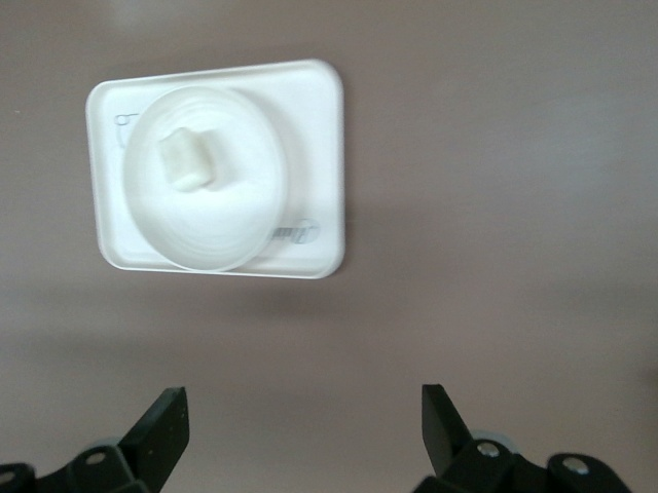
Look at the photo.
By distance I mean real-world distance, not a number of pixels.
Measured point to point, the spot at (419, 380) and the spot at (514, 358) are 10 cm apart.
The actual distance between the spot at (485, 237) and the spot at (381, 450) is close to 26 cm.
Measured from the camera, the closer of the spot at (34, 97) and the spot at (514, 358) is the spot at (514, 358).
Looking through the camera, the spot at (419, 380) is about 42 cm away.
